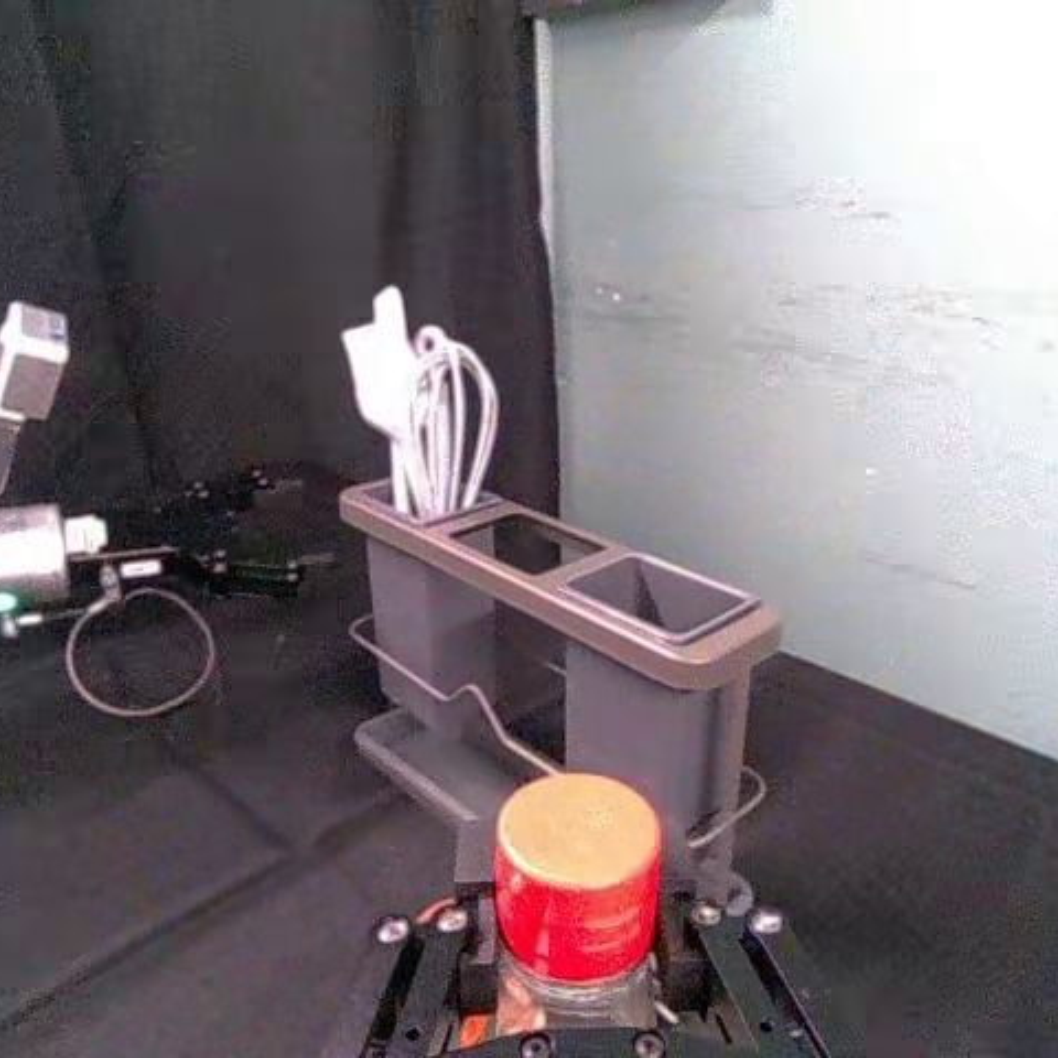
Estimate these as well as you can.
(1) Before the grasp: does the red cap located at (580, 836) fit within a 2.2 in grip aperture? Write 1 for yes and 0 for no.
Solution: 1
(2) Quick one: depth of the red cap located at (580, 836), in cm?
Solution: 12.8 cm
